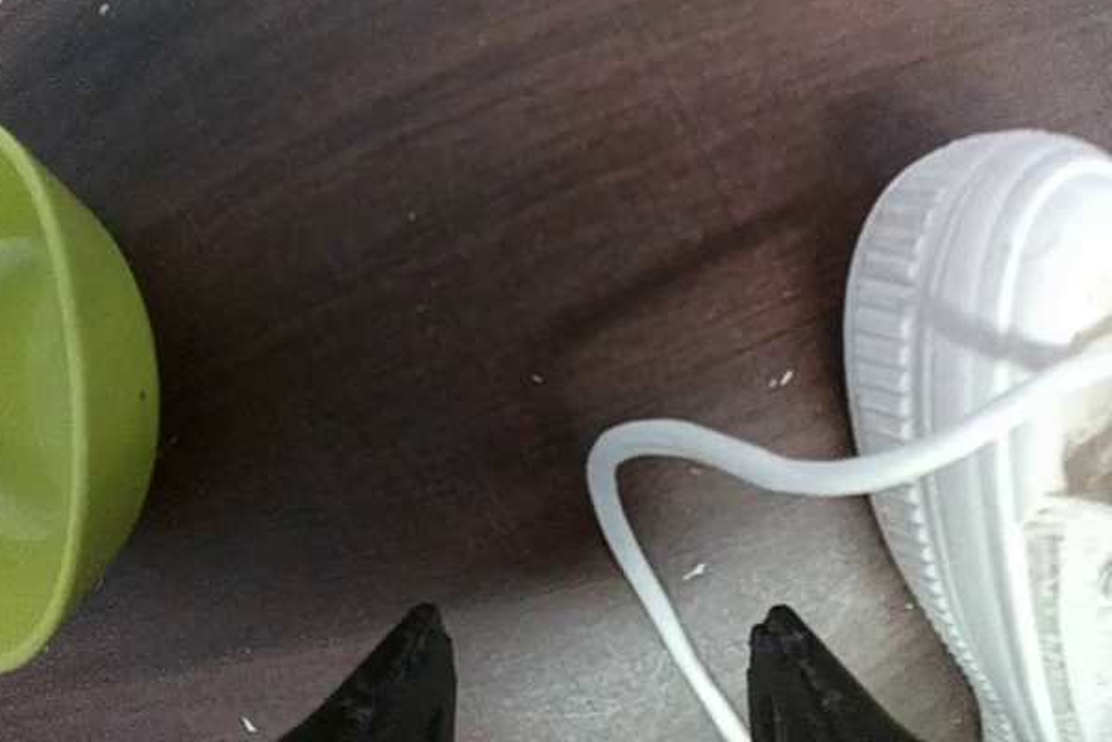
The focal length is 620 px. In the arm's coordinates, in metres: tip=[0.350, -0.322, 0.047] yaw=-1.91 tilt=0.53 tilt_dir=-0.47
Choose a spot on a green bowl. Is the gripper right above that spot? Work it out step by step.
Green bowl: at (52, 411)
Spot straight below the gripper: (588, 575)
Gap right in the image ≈ -0.132 m
Gap up in the image ≈ 0.031 m
Image right, in the arm's axes = (cos(yaw), sin(yaw)) = (cos(-1.91), sin(-1.91)) = (-0.333, -0.943)
Image up, in the arm's axes = (-sin(yaw), cos(yaw)) = (0.943, -0.333)
Move = gap right × image right + gap up × image up = -0.132 × (-0.333, -0.943) + 0.031 × (0.943, -0.333) = (0.073, 0.114) m
Target = tip + move = (0.350, -0.322) + (0.073, 0.114) = (0.423, -0.208) m
Length of the move = √(0.073² + 0.114²) = 0.135 m
Lined up (within 0.02 m)? 0.135 ≥ 0.02, so no
